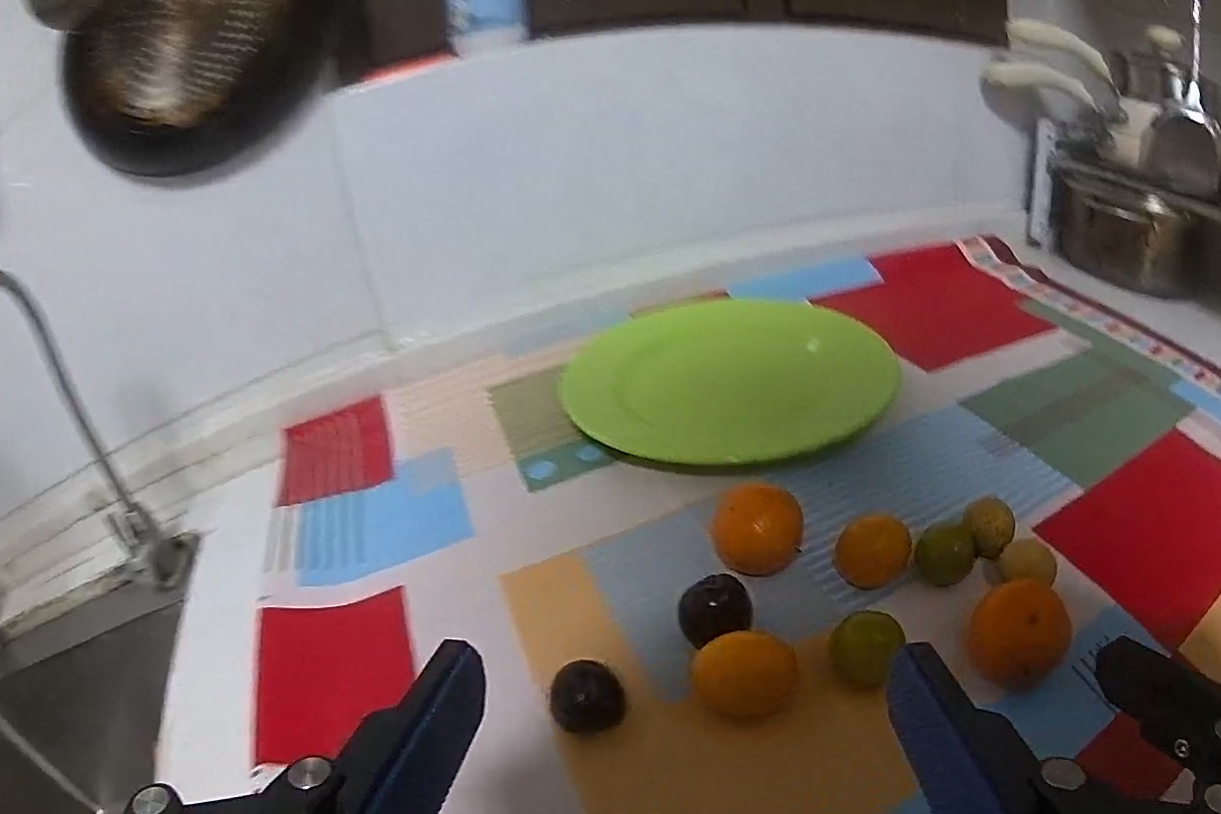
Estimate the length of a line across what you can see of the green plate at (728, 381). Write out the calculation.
True size ≈ 21.6 cm
Opposite edges: (561, 382), (899, 382)
Size in pixels = 899 - 561 = 338 px
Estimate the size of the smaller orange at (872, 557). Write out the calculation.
True size ≈ 3.1 cm
Opposite edges: (872, 514), (872, 588)
Size in pixels = 588 - 514 = 74 px
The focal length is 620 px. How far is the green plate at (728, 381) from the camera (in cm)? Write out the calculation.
Distance = focal length * true size / size in pixels = 620 * 21.6 / 338 = 39.6 cm
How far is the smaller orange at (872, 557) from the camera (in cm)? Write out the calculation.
Distance = focal length * true size / size in pixels = 620 * 3.1 / 74 = 26.0 cm
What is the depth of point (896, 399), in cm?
37.9
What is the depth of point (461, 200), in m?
0.391
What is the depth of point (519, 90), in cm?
36.3
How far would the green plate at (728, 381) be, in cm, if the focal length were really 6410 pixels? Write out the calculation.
Distance = focal length * true size / size in pixels = 6410 * 21.6 / 338 = 409.6 cm
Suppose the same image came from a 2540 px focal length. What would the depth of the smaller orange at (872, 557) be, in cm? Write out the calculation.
Distance = focal length * true size / size in pixels = 2540 * 3.1 / 74 = 106.4 cm
